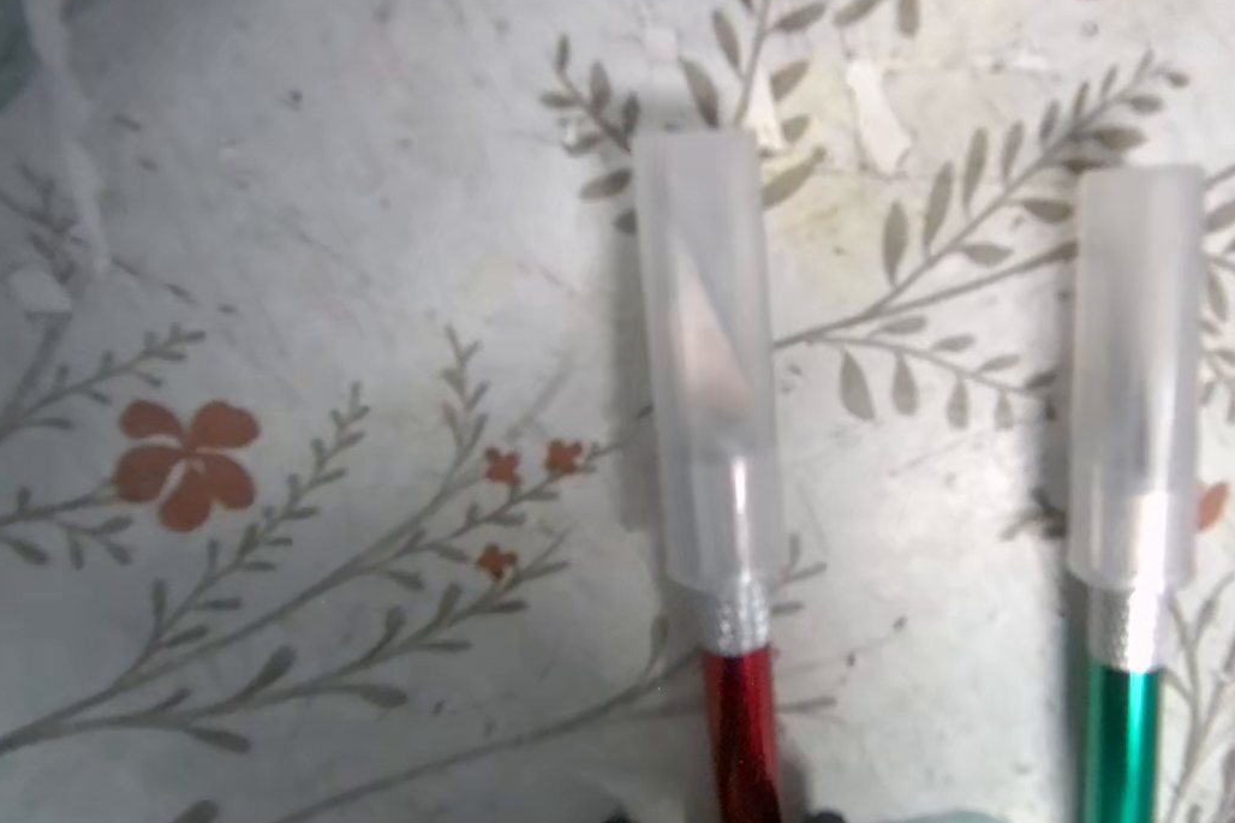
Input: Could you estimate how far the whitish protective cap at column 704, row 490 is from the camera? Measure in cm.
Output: ~8.0 cm.
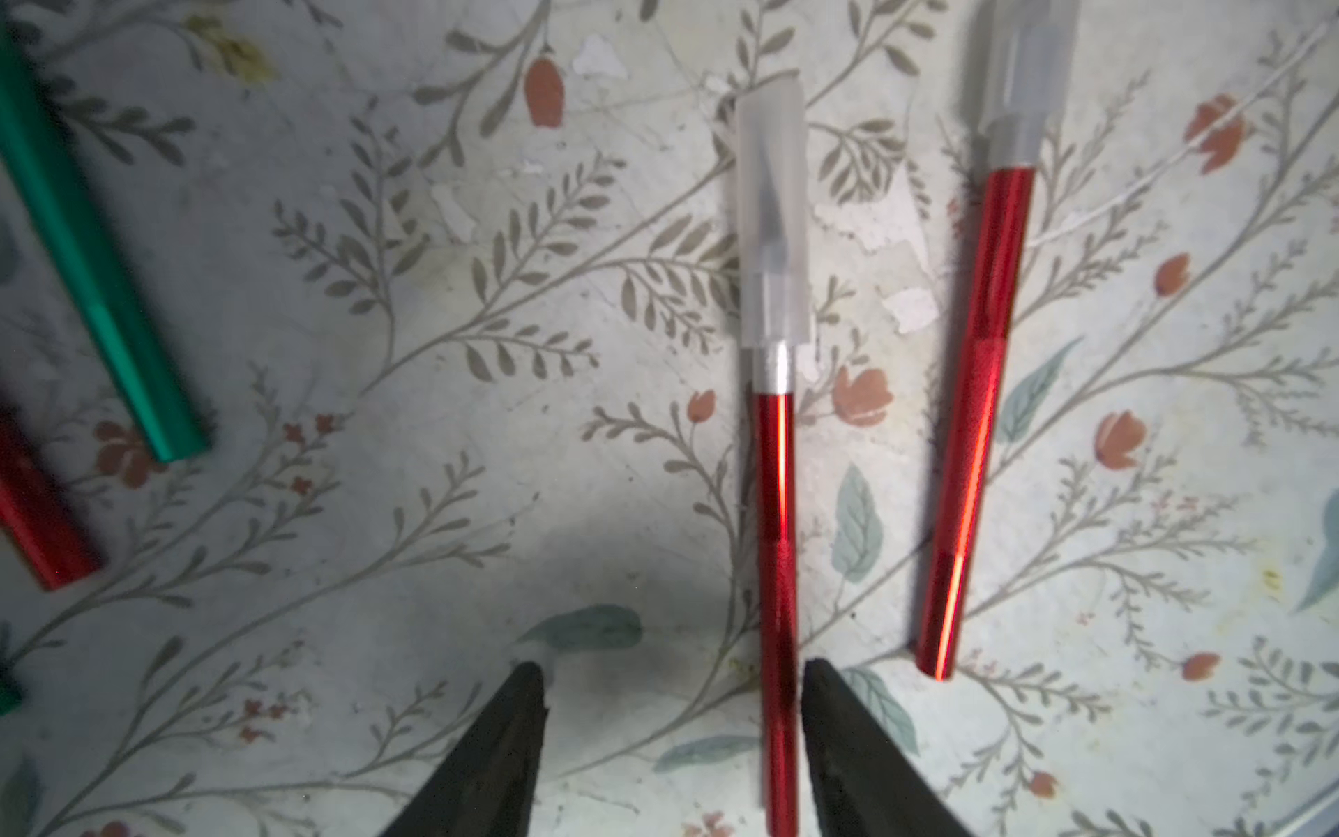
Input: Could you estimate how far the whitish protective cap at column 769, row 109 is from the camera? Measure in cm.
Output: ~8.5 cm.
